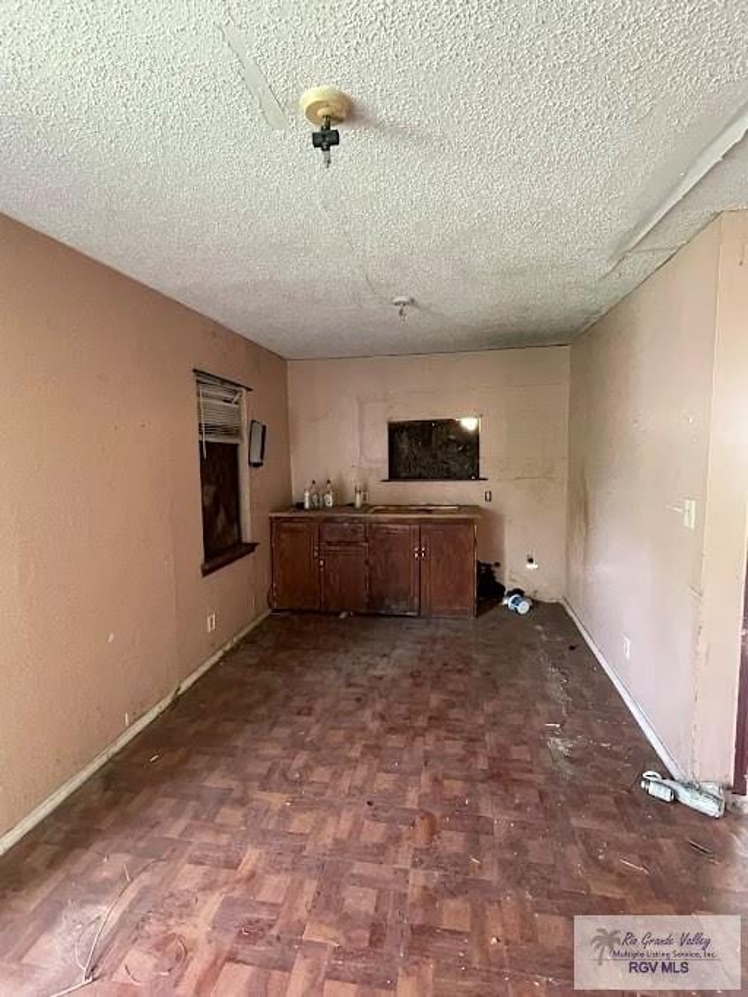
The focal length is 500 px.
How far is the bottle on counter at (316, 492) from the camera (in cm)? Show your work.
Edges: (314, 478), (315, 509)
True size ~ 30.2 cm
Apparent size = sqrt((315 - 314)**2 + (509 - 478)**2) = 31 px
Distance = focal length * true size / apparent size = 500 * 30.2 / 31 = 487.1 cm
